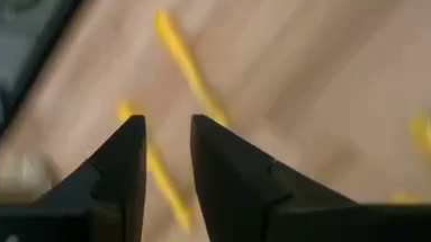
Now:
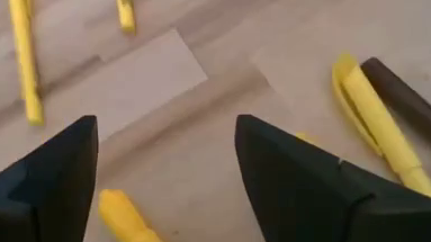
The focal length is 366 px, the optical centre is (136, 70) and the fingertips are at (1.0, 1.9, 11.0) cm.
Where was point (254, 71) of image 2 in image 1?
[343, 146]
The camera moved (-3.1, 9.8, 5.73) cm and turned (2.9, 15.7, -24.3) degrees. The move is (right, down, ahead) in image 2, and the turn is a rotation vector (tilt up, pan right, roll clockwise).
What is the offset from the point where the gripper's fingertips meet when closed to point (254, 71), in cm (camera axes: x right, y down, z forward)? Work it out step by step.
In image 1: (343, 146)
Lens distortion: small
Without the rotation = (343, 146) rotated by (-2.9, -15.7, 24.3) degrees = (183, 210)
Disparity in y = 210 − 71 = 139 px
Pixels from centre = 210 − 70 = 140 px
Depth = (focal length × move down − pixels from centre × move ahead) / disparity = (366 × 9.8 − 140 × 5.73) / 139 = (3586.8 − 802.2) / 139 = 2784.6 / 139 = 20.0 cm
Right of the camera = (x − centre x) × depth / focal length = (254 − 136) × 20.0 / 366 = 6.4 cm
Down from the camera = (y − centre y) × depth / focal length = (71 − 70) × 20.0 / 366 = 0.1 cm
Offset = (right, down, depth) − fingertips = (6.4, 0.1, 20.0) − (1.0, 1.9, 11.0) = (5.4, -1.8, 9.0) cm
Is that point where the fingertips would close? no
